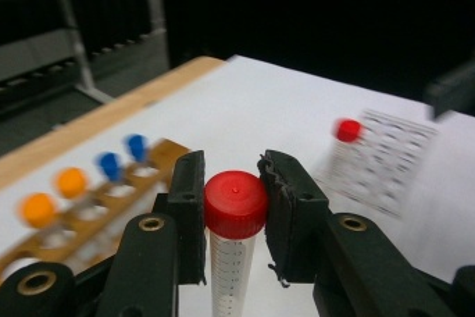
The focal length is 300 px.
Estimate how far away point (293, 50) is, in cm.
107.7
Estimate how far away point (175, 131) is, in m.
0.464
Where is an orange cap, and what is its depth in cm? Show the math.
Pixel: (39, 209)
Endpoints: (27, 198), (50, 221)
Size in pixels = √((50 − 27)² + (221 − 198)²) = 33 px
Real size ≈ 2.1 cm
Depth = focal length × real size / size in pixels = 300 × 2.1 / 33 = 19.1 cm
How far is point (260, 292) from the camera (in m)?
0.270
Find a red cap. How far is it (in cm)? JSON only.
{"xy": [235, 196], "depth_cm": 9.1}
